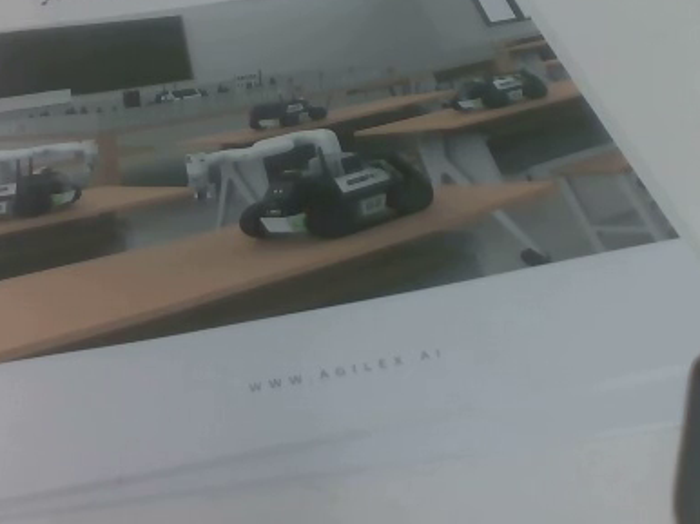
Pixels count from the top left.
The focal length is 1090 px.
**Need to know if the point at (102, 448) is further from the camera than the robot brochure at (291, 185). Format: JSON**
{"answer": false}

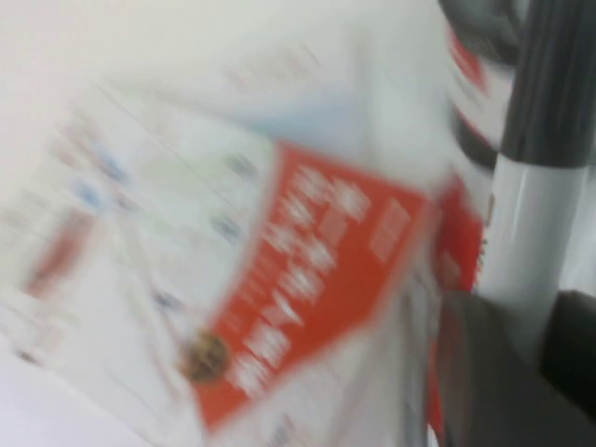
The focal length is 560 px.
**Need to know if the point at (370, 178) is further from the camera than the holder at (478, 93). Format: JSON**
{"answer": true}

